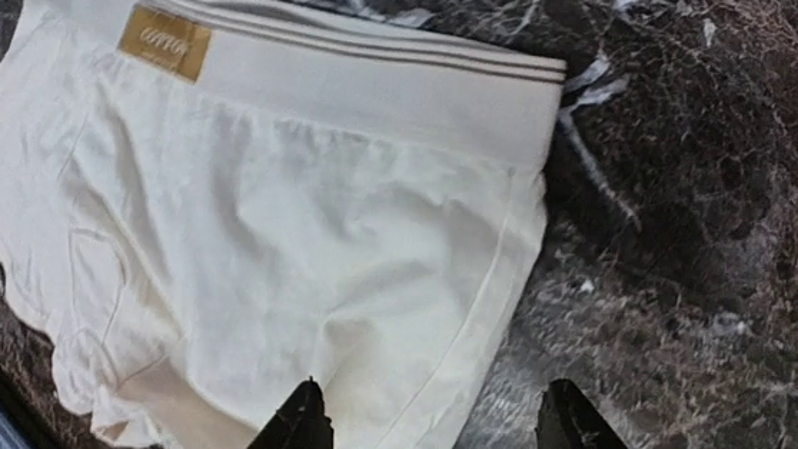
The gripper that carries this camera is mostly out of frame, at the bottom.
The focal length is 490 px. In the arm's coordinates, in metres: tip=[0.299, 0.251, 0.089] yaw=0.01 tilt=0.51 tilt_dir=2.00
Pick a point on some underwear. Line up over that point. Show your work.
Underwear: at (253, 196)
Spot straight below the gripper: (479, 338)
Gap right in the image ≈ -0.088 m
Gap up in the image ≈ 0.047 m
Image right, in the arm's axes = (cos(yaw), sin(yaw)) = (cos(0.01), sin(0.01)) = (1.000, 0.010)
Image up, in the arm's axes = (-sin(yaw), cos(yaw)) = (-0.010, 1.000)
Move = gap right × image right + gap up × image up = -0.088 × (1.000, 0.010) + 0.047 × (-0.010, 1.000) = (-0.088, 0.046) m
New position = tip + move = (0.299, 0.251) + (-0.088, 0.046) = (0.211, 0.297) m
Length of the move = √((-0.088)² + 0.046²) = 0.099 m
Already lined up (within 0.02 m)? 0.099 ≥ 0.02, so no
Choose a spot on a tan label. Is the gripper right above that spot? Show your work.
Tan label: at (170, 42)
Spot straight below the gripper: (479, 338)
Gap right in the image ≈ -0.131 m
Gap up in the image ≈ 0.114 m
Image right, in the arm's axes = (cos(yaw), sin(yaw)) = (cos(0.01), sin(0.01)) = (1.000, 0.010)
Image up, in the arm's axes = (-sin(yaw), cos(yaw)) = (-0.010, 1.000)
Move = gap right × image right + gap up × image up = -0.131 × (1.000, 0.010) + 0.114 × (-0.010, 1.000) = (-0.132, 0.113) m
New position = tip + move = (0.299, 0.251) + (-0.132, 0.113) = (0.167, 0.364) m
Length of the move = √((-0.132)² + 0.113²) = 0.174 m
Lined up (within 0.02 m)? 0.174 ≥ 0.02, so no
